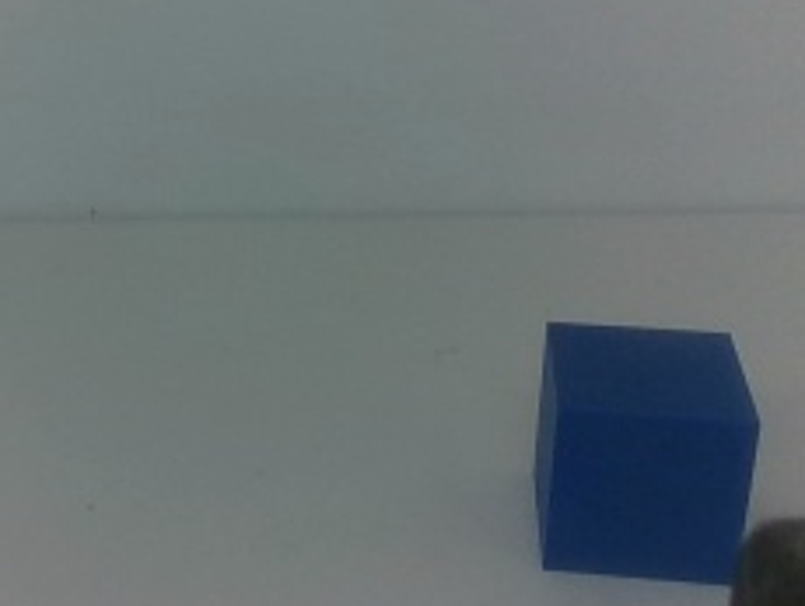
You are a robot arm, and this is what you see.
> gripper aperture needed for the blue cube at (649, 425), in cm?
5.3 cm
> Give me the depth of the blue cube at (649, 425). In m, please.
0.406 m
